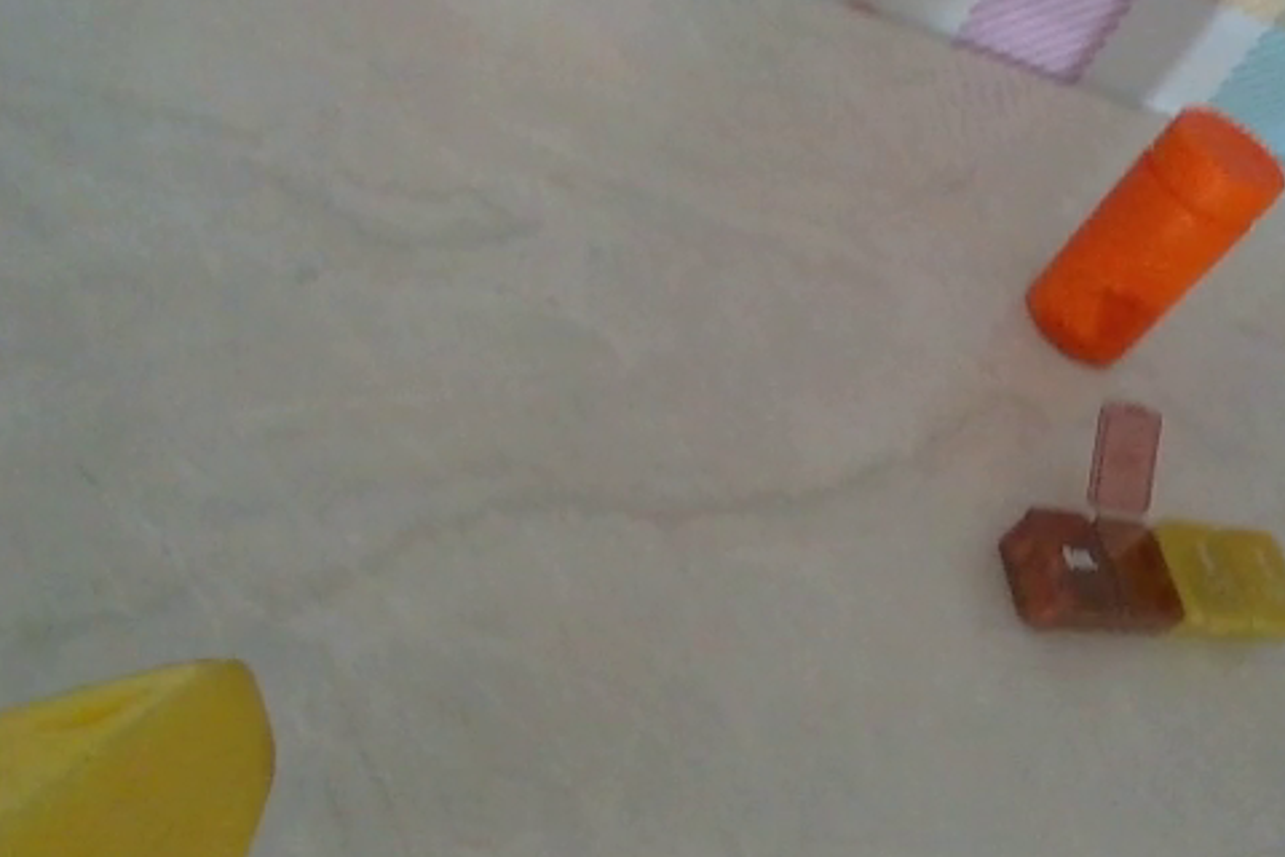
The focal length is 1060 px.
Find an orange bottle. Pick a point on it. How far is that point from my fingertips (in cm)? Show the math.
Where the fingertips would meet: at (794, 717), depth ≈ 9.3 cm
Orange bottle: at (1203, 183), depth ≈ 39.7 cm
Ahead = object depth − fingertip depth = 39.7 − 9.3 = 30.4 cm
Right of the fingertips ≈ 15.8 cm
Down from the fingertips ≈ -8.7 cm
Total distance = √(ahead² + right² + down²) = √(30.4² + 15.8² + (-8.7)²) = 35.3 cm
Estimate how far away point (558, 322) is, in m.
0.36
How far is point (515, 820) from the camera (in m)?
0.25
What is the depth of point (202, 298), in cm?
31.0
